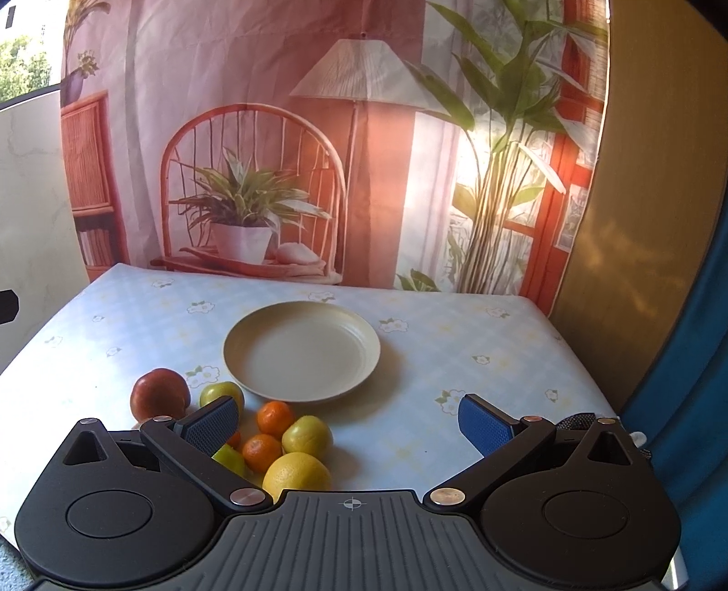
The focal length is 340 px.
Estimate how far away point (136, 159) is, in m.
0.59
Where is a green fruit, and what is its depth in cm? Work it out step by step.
Position in the image: (309, 436)
Opposite edges: (285, 431), (332, 440)
Span in pixels = sqrt((332 - 285)**2 + (440 - 431)**2) = 48 px
Actual span ~ 4.3 cm
Distance from the camera = focal length * actual span / span in pixels = 340 * 4.3 / 48 = 30.5 cm
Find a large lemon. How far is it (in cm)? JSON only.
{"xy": [296, 470], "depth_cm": 24.3}
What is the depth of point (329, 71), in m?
0.49
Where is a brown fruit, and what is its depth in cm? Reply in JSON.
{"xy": [160, 390], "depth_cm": 29.7}
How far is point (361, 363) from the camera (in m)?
0.42
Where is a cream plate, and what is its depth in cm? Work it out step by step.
Position in the image: (289, 352)
Opposite edges: (223, 351), (380, 351)
Span in pixels = 380 - 223 = 157 px
Actual span ~ 19.5 cm
Distance from the camera = focal length * actual span / span in pixels = 340 * 19.5 / 157 = 42.2 cm
